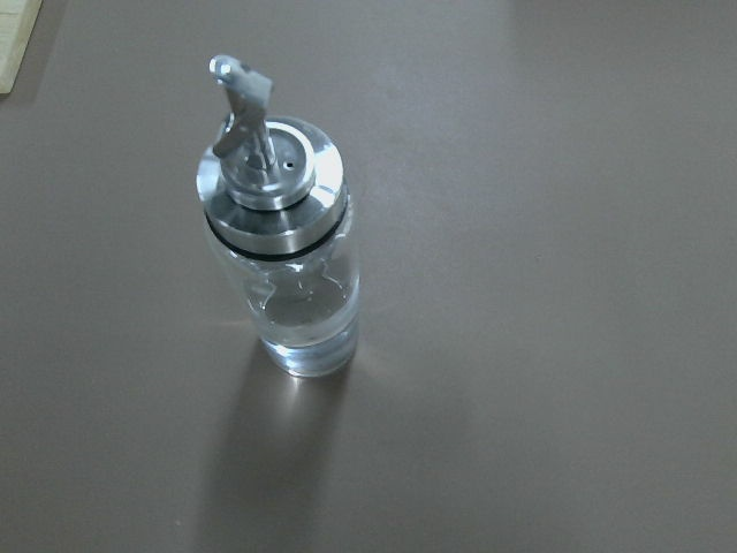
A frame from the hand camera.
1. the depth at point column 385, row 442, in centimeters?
It's 30.7 centimetres away.
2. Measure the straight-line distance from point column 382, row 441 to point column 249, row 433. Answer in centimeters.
approx 7.7 centimetres
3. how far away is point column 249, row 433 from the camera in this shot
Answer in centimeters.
About 30.7 centimetres.
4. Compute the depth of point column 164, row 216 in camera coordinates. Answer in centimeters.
It's about 36.1 centimetres away.
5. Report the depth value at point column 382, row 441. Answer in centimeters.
Somewhere near 30.7 centimetres.
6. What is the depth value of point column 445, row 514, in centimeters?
About 29.3 centimetres from the camera.
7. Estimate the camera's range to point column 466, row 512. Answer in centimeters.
About 29.4 centimetres from the camera.
